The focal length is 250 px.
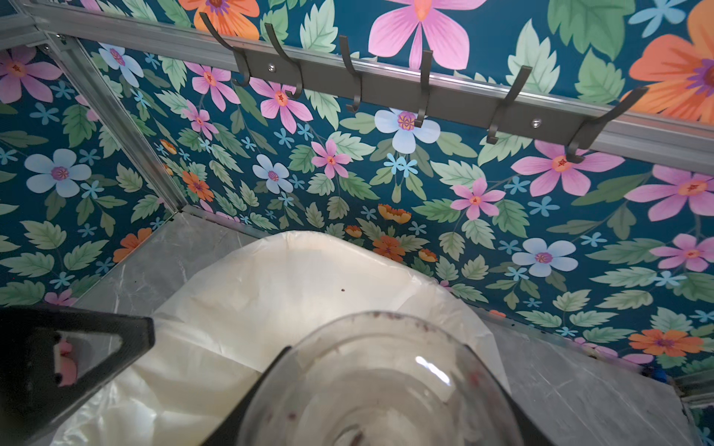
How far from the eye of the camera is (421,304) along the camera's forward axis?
0.223 metres

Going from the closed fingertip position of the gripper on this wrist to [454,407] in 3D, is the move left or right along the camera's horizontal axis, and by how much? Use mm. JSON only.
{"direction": "right", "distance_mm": 24}

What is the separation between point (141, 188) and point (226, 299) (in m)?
0.587

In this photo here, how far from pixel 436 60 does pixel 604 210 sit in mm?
272

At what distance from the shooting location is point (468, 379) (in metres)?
0.078

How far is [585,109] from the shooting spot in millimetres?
225

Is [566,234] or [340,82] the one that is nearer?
[340,82]

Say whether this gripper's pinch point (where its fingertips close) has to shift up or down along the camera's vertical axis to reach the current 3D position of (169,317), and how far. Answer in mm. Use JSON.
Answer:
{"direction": "down", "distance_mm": 24}

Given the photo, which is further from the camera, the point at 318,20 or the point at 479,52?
the point at 318,20

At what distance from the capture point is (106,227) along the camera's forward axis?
0.567 m

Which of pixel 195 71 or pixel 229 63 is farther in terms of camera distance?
pixel 195 71

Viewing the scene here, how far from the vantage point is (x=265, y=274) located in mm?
250

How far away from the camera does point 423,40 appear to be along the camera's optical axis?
0.257m

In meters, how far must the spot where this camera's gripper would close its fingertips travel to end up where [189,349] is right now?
0.197

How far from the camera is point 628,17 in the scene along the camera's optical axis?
0.660 feet

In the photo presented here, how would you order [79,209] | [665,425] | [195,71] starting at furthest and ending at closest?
[79,209] → [665,425] → [195,71]

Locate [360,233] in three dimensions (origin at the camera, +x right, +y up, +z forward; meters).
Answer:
(-0.015, -0.031, 0.510)

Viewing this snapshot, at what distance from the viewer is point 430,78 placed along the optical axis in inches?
10.12

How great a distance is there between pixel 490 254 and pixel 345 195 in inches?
10.60

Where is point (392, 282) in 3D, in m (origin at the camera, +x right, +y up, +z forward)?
(0.022, -0.056, 0.232)

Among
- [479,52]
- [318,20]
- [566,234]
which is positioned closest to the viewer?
[479,52]

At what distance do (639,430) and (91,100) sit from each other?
111.4 cm

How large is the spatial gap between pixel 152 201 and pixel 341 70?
65.8 centimetres

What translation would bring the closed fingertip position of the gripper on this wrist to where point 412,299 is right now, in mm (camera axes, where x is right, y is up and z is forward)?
(39, -18, 131)

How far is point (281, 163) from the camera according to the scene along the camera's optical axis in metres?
0.455

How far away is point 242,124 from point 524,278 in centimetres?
54.8

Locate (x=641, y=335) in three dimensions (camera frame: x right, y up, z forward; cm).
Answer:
(46.9, -19.1, 42.8)
